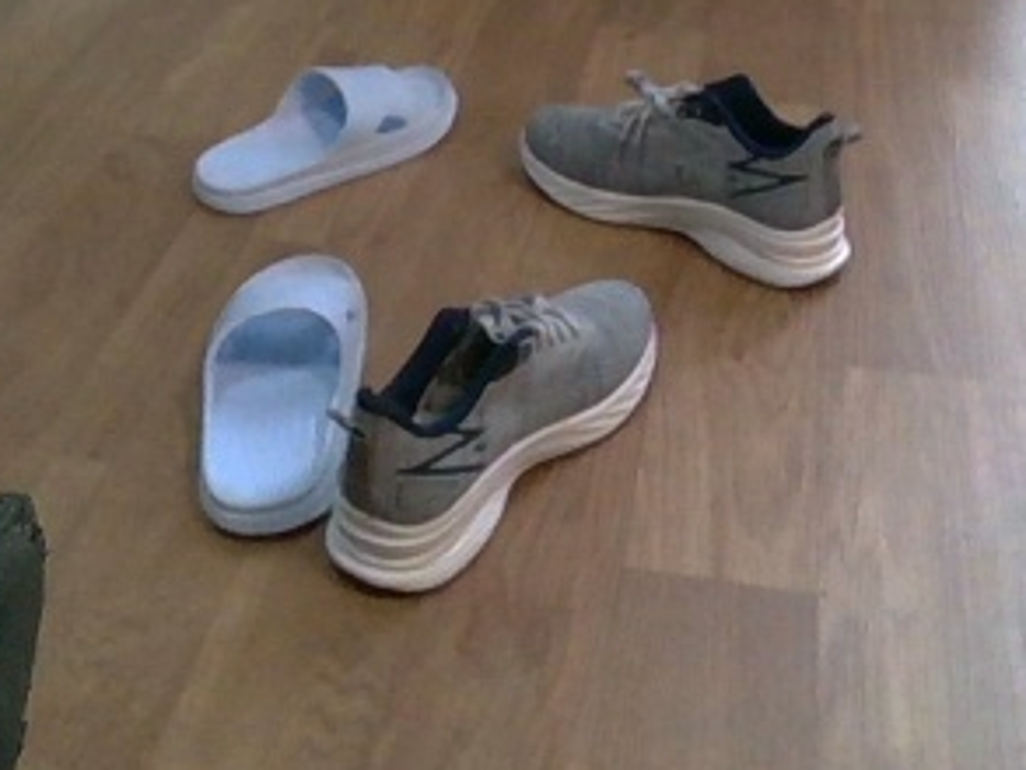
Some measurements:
1. With pixel columns counted from the left edge, is the slipper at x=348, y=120's column minus the centre column negative or positive? Format: JSON
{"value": "negative"}
2. If the shoe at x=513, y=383 and the slipper were both pushed rightward across the camera's view, which of the slipper or the shoe would be in the lead? Format: JSON
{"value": "the shoe"}
3. If y coordinates were measured upward from the bottom edge of the photo, which of the shoe or the slipper would have the smaller y? Format: JSON
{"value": "the shoe"}
4. To crop the slipper out of the photo while keeping the shoe, which edge should you trim from: top or bottom? Format: JSON
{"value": "top"}
